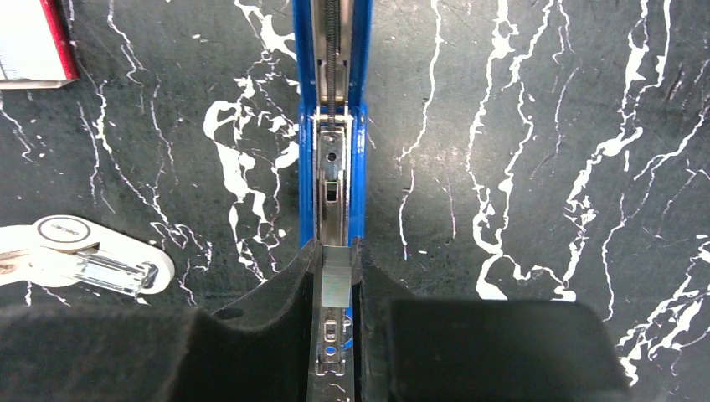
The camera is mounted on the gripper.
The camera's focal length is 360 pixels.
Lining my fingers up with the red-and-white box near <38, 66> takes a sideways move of 12.1 centimetres to the left.
